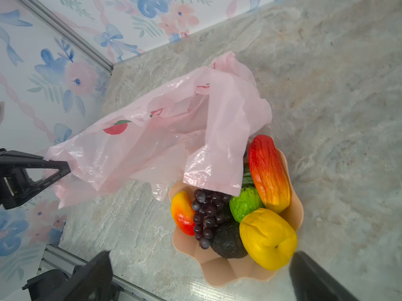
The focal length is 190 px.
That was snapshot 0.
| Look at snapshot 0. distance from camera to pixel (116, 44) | 78.6 cm. |
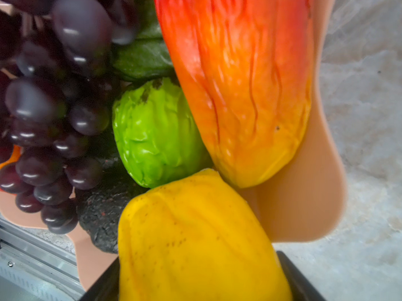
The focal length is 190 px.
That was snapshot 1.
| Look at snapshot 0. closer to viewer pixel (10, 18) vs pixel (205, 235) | Pixel (205, 235). |
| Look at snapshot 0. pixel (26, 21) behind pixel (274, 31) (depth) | 16.7 cm. |
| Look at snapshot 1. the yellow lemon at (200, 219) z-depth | 7.1 cm. |
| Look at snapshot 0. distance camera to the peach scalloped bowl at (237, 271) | 31.6 cm. |
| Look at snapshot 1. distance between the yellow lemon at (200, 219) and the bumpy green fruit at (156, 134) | 4.2 cm. |
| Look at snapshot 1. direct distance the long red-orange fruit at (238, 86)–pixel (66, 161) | 10.4 cm. |
